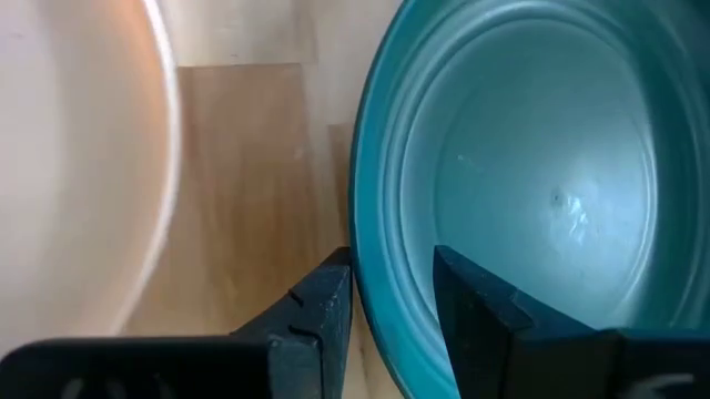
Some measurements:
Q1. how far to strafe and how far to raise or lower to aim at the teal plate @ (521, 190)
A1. 1.9 inches to the right, then 0.5 inches up

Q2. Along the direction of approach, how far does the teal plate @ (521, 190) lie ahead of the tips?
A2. 1.2 inches

